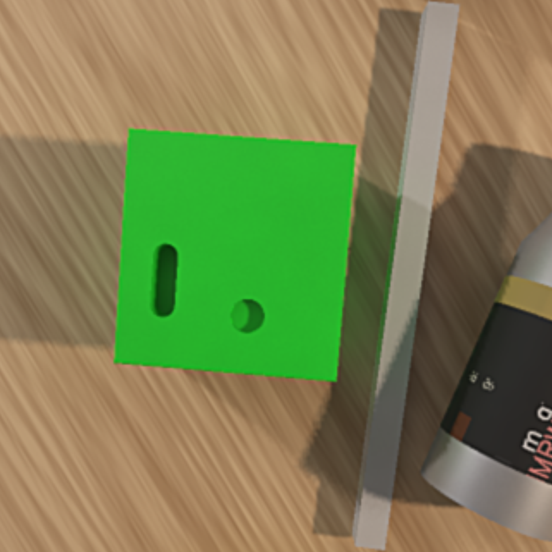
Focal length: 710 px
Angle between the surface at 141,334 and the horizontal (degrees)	0
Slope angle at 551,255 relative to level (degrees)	51
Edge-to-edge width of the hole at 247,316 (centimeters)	0.9
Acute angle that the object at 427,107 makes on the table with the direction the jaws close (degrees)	83
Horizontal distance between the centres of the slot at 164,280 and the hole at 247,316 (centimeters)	2.4
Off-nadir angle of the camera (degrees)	2
